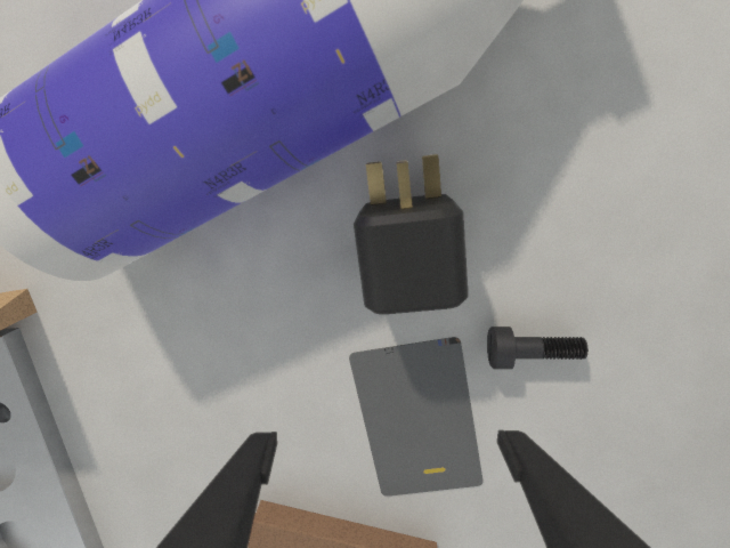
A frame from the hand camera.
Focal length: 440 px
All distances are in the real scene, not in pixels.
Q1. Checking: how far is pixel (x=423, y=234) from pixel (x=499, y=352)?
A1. Around 0.071 m

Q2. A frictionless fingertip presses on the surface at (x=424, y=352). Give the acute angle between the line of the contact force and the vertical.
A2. Around 0°

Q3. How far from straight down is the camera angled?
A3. Around 18°

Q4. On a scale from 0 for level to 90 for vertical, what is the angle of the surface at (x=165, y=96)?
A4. Around 1°

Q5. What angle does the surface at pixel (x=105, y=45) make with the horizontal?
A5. Around 39°

